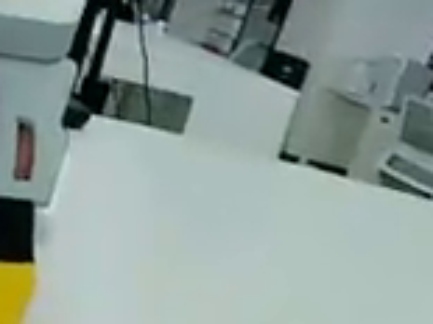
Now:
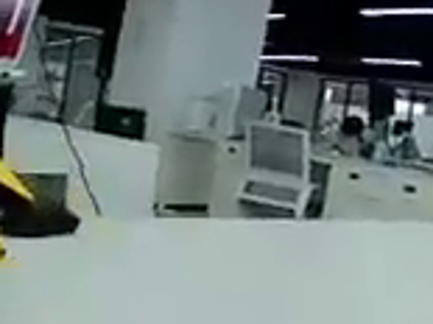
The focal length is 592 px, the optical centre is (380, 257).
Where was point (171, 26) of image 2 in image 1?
out of view
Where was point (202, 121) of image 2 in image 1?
[362, 85]
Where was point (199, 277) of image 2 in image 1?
[177, 211]
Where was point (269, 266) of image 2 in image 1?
[296, 225]
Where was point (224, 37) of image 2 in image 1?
[403, 10]
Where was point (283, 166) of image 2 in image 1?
[432, 148]
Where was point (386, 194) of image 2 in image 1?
out of view
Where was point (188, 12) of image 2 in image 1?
out of view
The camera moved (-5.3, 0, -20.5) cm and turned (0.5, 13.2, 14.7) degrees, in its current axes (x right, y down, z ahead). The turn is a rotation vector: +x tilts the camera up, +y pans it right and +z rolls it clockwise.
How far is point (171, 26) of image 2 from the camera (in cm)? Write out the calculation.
Same point in image 1: out of view, so can't triangulate
Depth by eye ≈ 452.2 cm
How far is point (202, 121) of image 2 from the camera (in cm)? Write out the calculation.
Same point in image 1: (362, 85)
Lens distortion: too large to triangulate
Depth by eye ≈ 461.5 cm
